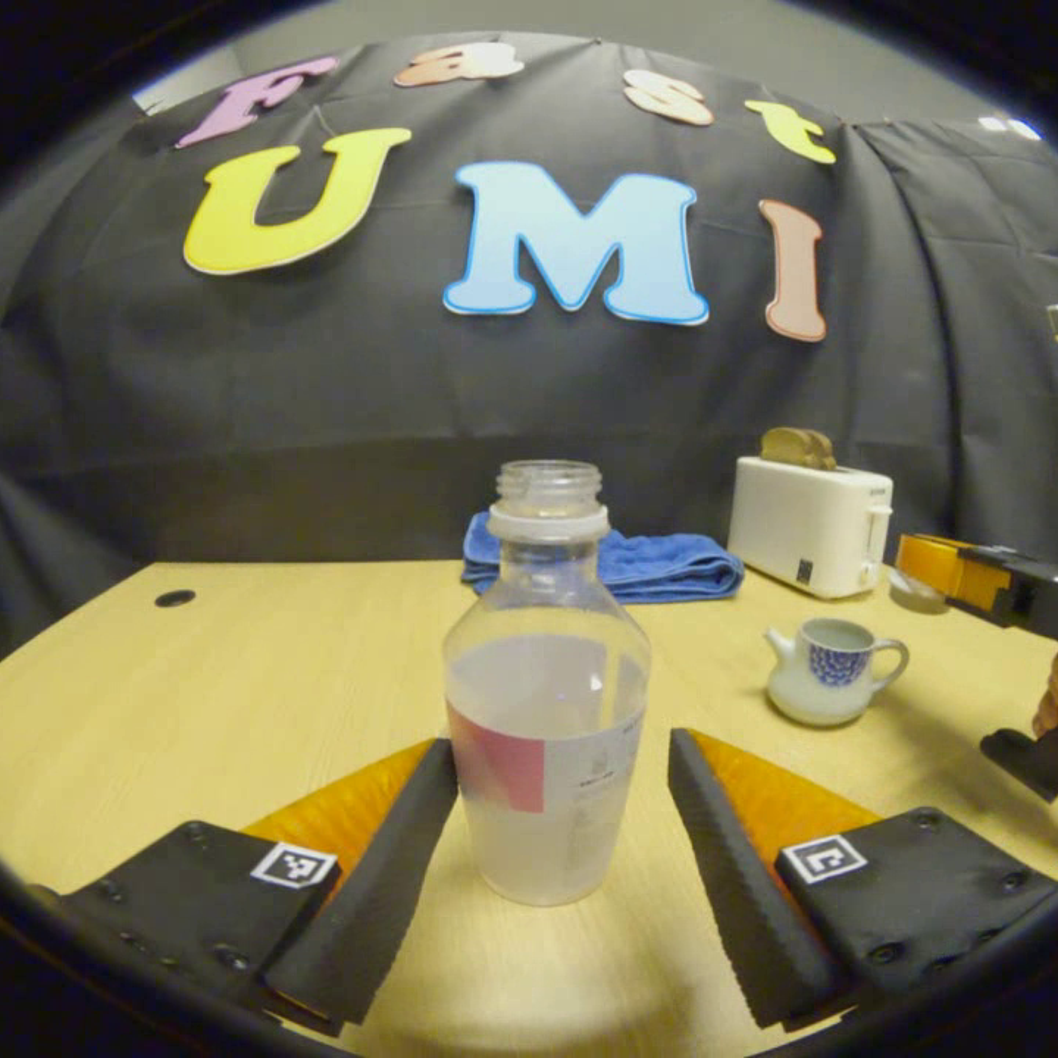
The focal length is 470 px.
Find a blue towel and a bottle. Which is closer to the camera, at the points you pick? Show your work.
Blue towel: at (676, 567), depth ≈ 56.5 cm
Bottle: at (545, 648), depth ≈ 12.0 cm
Depths: 12.0 < 56.5
Answer: bottle
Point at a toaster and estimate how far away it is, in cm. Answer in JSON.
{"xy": [807, 538], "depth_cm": 52.2}
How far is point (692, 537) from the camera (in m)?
0.658
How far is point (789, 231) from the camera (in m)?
0.563
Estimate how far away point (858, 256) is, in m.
0.594
